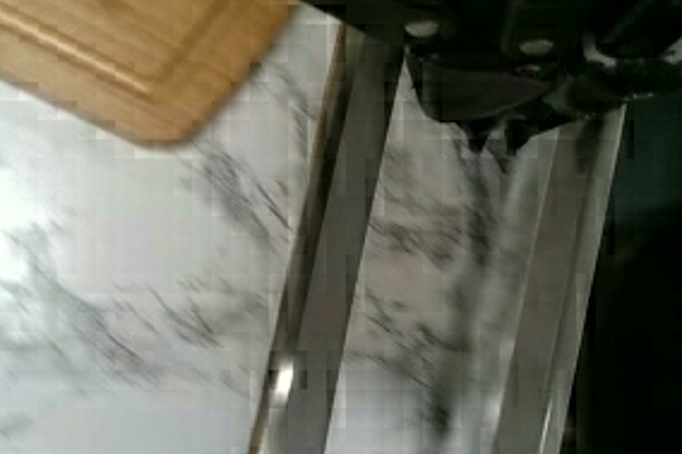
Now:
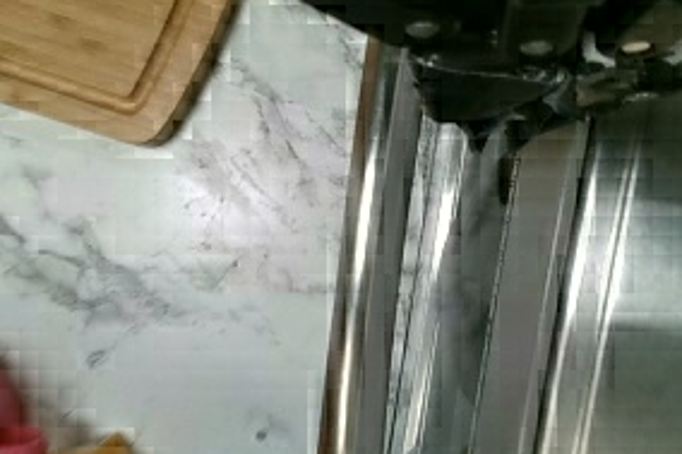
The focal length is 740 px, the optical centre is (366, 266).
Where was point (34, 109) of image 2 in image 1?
[11, 65]
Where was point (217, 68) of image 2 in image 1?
[259, 70]
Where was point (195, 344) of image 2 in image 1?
[166, 415]
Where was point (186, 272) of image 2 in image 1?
[170, 315]
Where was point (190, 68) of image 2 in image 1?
[240, 63]
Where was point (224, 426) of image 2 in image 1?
out of view
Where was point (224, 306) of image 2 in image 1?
[213, 367]
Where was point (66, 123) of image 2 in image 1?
[37, 96]
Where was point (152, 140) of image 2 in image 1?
[167, 140]
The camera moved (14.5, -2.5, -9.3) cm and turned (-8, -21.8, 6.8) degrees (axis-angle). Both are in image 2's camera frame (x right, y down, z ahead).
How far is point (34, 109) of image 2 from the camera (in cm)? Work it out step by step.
In image 1: (11, 65)
Lens distortion: small
Without the rotation = (11, 65) rotated by (8, 21.8, -6.8) degrees = (283, 2)
Disparity in x = 283 − 34 = 249 px
Pixels from centre = 283 − 366 = -83 px
Depth = (focal length × move right − pixels from centre × move ahead) / disparity = (740 × 14.5 − (-83) × (-9.3)) / 249 = (10730 − 771.9) / 249 = 9958.1 / 249 = 40.0 cm
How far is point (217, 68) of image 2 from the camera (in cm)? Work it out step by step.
In image 1: (259, 70)
Lens distortion: small
Without the rotation = (259, 70) rotated by (8, 21.8, -6.8) degrees = (515, -52)
Disparity in x = 515 − 217 = 298 px
Pixels from centre = 515 − 366 = 149 px
Depth = (focal length × move right − pixels from centre × move ahead) / disparity = (740 × 14.5 − 149 × (-9.3)) / 298 = (10730 − (-1385.7)) / 298 = 12115.7 / 298 = 40.7 cm
